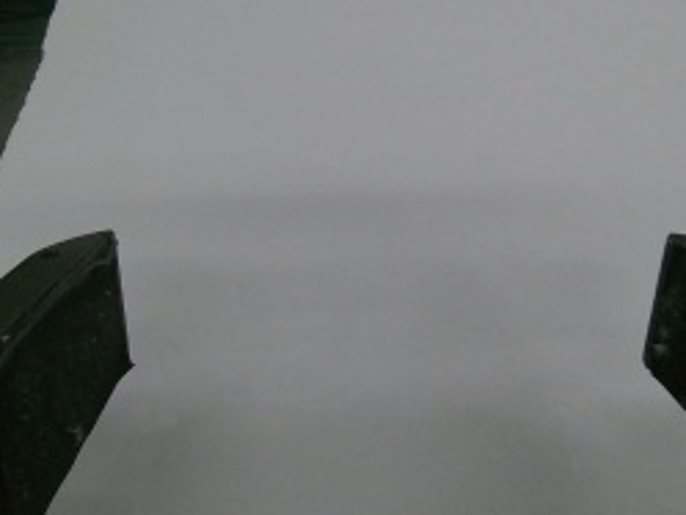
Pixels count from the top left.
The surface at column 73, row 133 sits 0.188 m from the camera.
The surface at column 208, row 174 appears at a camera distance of 0.177 m.
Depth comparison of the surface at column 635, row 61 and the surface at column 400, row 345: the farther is the surface at column 635, row 61.
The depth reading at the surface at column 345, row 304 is 0.151 m.
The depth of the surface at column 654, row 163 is 0.175 m.
